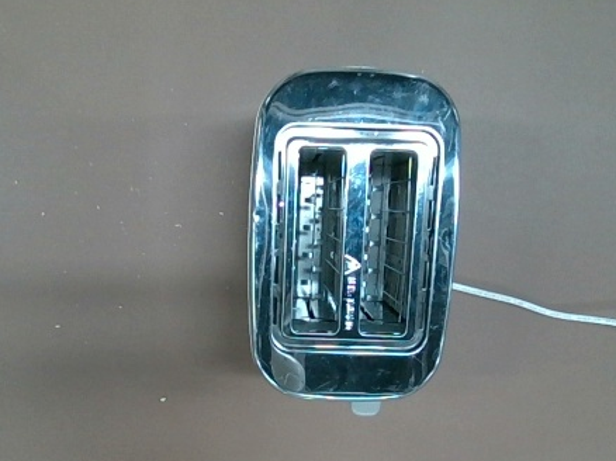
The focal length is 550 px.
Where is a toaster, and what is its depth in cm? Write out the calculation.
Position in the image: (352, 246)
Endpoints: (345, 400), (359, 70)
Span in pixels = √((359 - 345)² + (400 - 70)²) = 330 px
Physical span ≈ 24.7 cm
Depth = focal length · physical span / span in pixels = 550 · 24.7 / 330 = 41.2 cm
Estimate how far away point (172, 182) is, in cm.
57.6
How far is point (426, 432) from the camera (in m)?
0.628
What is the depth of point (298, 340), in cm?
41.9
